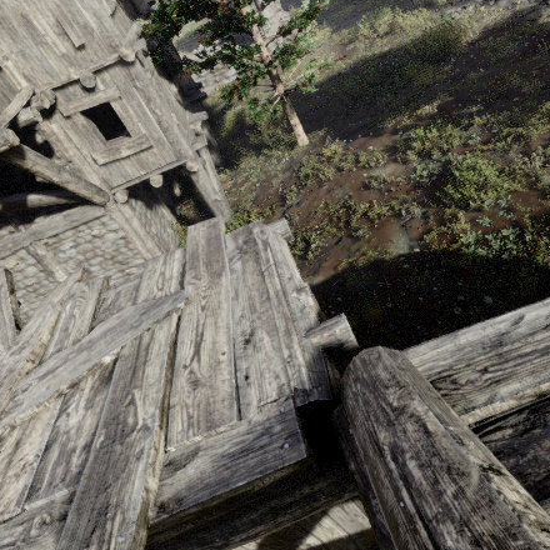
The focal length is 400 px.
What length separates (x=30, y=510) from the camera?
2677 millimetres

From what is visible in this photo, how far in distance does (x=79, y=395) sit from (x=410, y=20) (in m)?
16.7

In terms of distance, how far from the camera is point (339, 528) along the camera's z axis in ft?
11.6

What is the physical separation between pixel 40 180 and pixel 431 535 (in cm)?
1036

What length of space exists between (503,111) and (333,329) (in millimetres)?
8621

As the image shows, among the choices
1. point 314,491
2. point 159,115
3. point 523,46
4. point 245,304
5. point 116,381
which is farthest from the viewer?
point 523,46

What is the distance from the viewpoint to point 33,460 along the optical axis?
293cm

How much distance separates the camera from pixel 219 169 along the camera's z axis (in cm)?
1476

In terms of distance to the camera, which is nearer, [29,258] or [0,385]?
[0,385]

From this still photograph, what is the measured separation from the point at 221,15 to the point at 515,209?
24.4ft

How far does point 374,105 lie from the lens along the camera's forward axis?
12322 millimetres

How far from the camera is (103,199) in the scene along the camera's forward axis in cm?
949

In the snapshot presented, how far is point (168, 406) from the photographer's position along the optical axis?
284cm

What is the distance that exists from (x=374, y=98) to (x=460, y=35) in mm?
3090

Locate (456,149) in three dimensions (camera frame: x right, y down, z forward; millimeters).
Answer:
(4165, -2929, 9118)

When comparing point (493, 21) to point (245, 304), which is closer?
point (245, 304)

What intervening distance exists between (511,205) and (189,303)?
6.51 metres

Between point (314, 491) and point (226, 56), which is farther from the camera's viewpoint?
point (226, 56)

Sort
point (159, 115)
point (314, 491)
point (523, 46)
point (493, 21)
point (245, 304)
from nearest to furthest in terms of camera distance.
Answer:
1. point (314, 491)
2. point (245, 304)
3. point (159, 115)
4. point (523, 46)
5. point (493, 21)

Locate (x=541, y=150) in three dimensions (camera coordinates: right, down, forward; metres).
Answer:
(5.14, -2.44, 7.73)

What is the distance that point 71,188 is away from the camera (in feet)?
27.7

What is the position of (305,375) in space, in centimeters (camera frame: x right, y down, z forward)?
(18, 61, 261)

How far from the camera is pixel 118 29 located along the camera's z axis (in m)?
7.69
